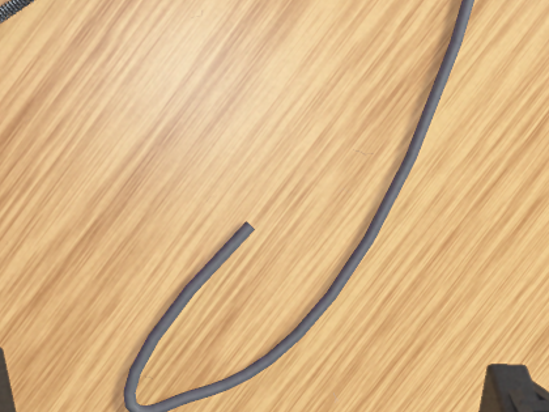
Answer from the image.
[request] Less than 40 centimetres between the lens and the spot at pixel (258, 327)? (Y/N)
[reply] Y.
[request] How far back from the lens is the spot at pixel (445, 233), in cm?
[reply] Maybe 27.8 centimetres.
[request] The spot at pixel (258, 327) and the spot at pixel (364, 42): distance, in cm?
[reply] 11.2 centimetres or so.
